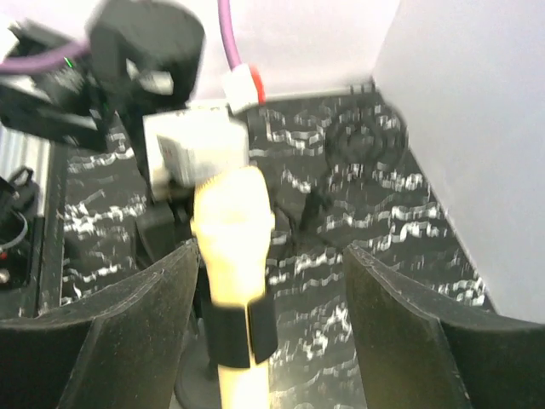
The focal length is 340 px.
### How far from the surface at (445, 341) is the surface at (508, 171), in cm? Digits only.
57.9

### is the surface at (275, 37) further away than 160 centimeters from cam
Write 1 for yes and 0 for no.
0

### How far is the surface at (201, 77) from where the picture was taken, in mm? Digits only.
731

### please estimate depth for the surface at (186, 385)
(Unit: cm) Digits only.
47.3

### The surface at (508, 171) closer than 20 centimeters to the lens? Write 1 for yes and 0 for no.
0

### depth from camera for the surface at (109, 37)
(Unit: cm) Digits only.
20.4

